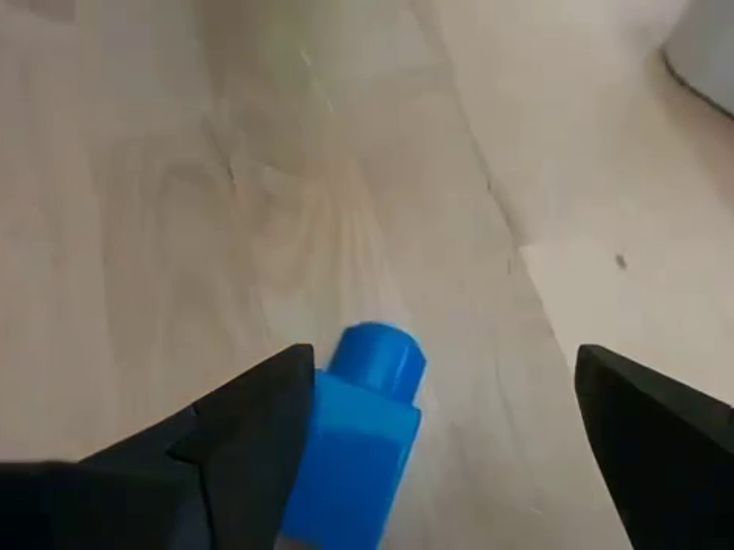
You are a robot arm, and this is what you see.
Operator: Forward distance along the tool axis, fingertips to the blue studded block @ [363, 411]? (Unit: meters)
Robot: 0.007m
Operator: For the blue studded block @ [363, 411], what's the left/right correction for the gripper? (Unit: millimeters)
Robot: 19mm to the left
